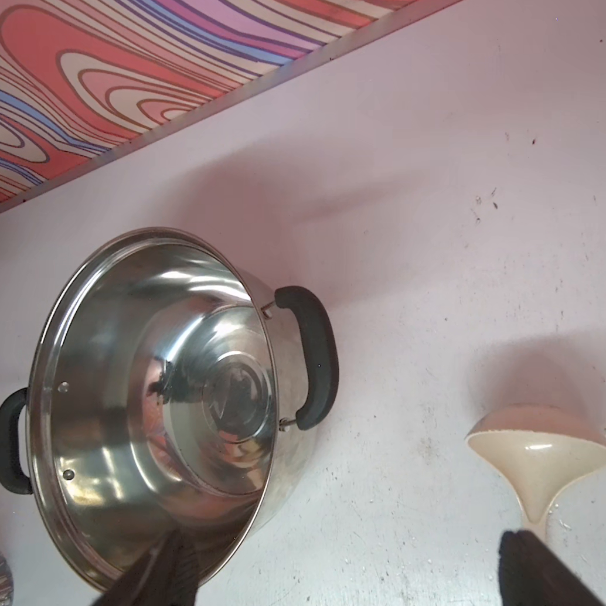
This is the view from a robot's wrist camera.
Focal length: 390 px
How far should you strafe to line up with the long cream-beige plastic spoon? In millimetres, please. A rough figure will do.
right by 122 mm

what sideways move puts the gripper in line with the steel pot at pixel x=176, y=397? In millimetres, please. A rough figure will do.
left by 201 mm

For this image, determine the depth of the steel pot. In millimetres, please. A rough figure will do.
439 mm

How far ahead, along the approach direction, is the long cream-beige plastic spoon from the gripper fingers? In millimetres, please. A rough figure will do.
146 mm

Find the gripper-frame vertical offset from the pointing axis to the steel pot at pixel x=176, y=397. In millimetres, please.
down by 171 mm

